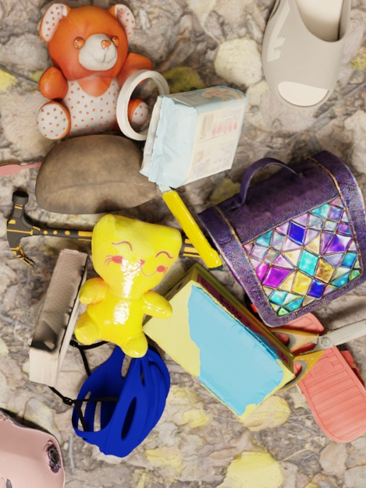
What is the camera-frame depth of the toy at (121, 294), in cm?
102.2
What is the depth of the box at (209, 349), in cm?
110.1
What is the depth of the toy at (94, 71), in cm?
92.8
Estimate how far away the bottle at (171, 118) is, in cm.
99.5
